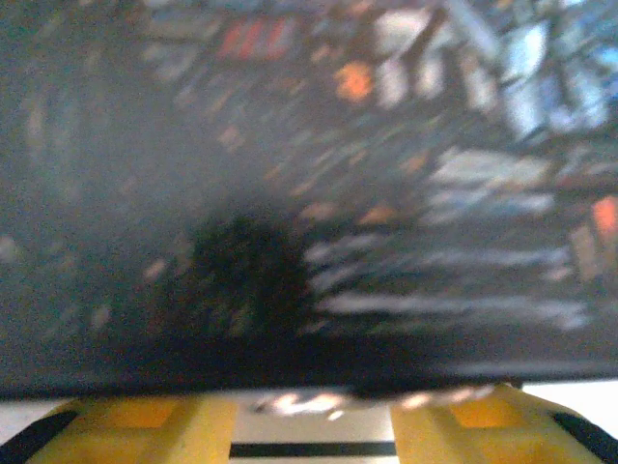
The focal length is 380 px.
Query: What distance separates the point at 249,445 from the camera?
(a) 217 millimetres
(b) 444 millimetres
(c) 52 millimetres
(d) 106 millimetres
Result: d
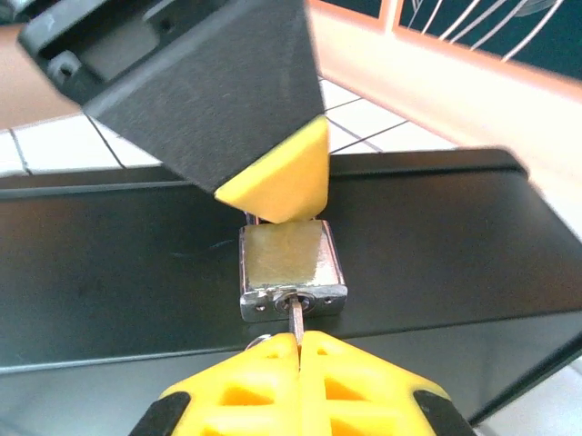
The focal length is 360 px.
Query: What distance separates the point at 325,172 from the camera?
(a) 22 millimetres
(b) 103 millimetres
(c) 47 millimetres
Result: b
